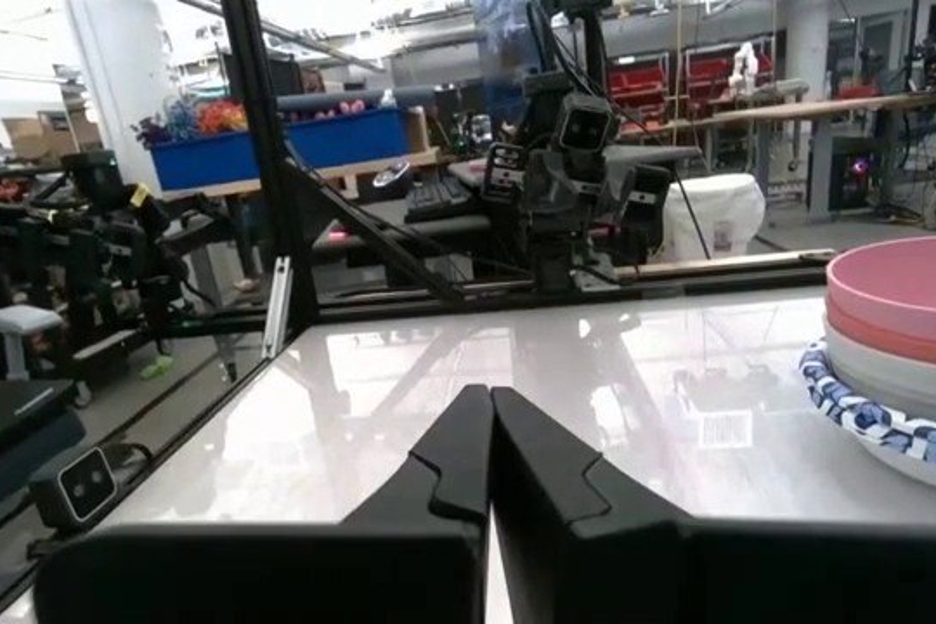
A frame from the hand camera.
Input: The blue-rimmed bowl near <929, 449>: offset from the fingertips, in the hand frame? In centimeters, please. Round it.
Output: The displacement from the fingertips to the blue-rimmed bowl near <929, 449> in the end-effector frame is 27 centimetres right, 12 centimetres down and 17 centimetres forward.
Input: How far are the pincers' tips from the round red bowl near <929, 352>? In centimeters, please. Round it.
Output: The gap from the gripper tips to the round red bowl near <929, 352> is around 34 centimetres.
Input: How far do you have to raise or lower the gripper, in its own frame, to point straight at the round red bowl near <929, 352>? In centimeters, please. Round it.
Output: The up/down move of the end effector in its own frame that lines it up with the round red bowl near <929, 352> is 7 centimetres down.
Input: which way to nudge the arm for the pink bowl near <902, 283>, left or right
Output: The lateral correction needed for the pink bowl near <902, 283> is to the right.
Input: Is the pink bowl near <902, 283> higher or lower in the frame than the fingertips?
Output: The pink bowl near <902, 283> is higher in the frame.
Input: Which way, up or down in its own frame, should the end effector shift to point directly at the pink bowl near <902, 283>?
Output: To aim directly at the pink bowl near <902, 283>, the end effector must shift, in its own frame, down.
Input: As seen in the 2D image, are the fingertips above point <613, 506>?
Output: Yes.
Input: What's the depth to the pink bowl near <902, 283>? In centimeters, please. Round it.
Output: The camera sees the pink bowl near <902, 283> at a depth of 40 centimetres.
